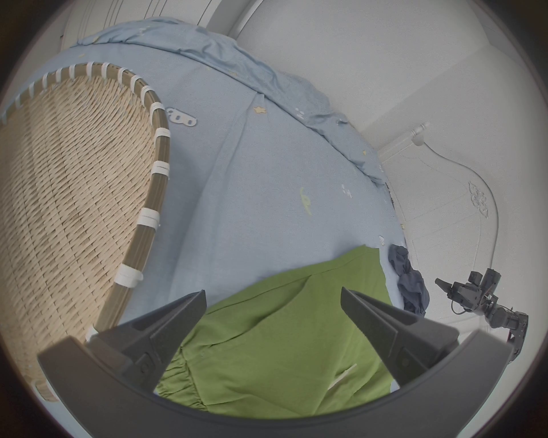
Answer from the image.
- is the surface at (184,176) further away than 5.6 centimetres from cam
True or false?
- true
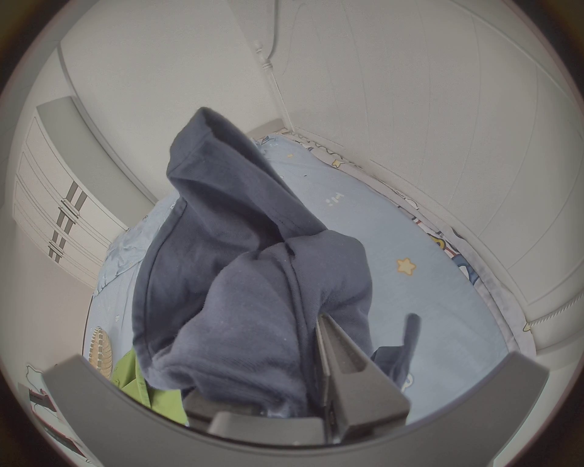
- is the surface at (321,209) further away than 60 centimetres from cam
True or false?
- false
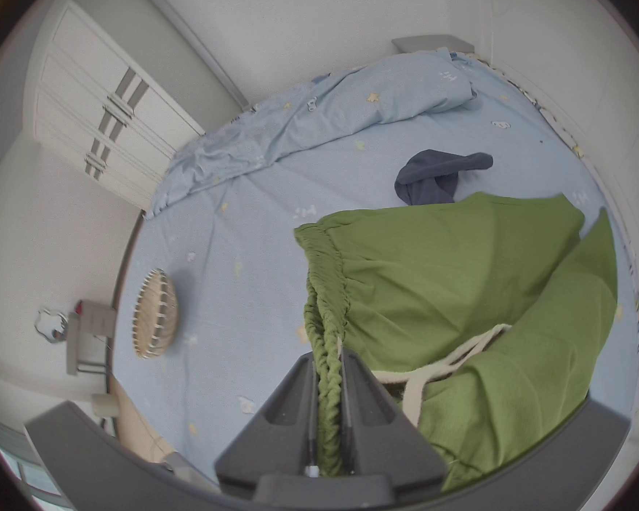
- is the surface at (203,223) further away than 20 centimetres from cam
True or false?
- true
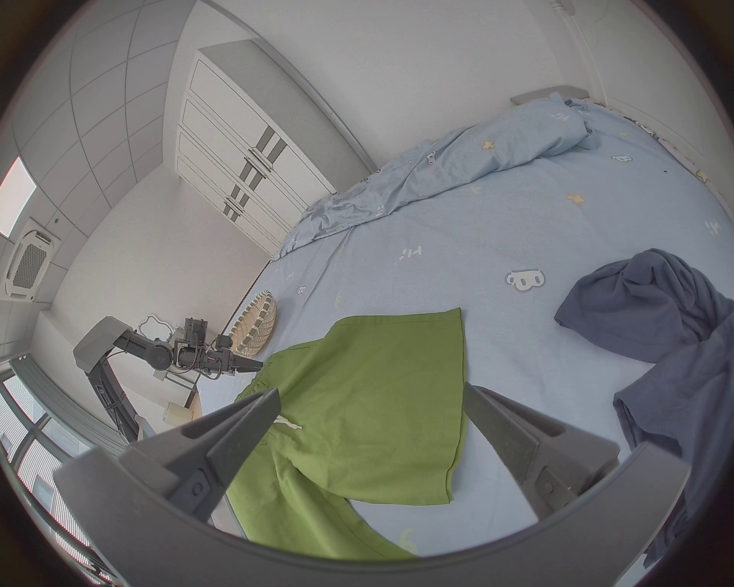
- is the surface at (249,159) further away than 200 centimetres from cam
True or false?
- false
